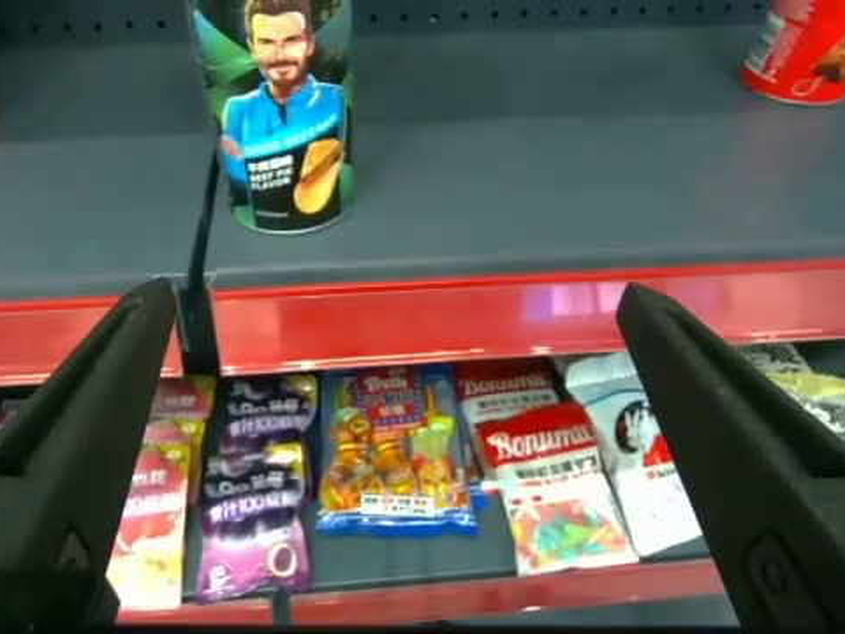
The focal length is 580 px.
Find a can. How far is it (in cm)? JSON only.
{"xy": [273, 43], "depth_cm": 21.6}
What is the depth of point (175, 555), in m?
0.563
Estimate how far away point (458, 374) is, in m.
0.722
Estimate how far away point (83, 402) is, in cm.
8.9
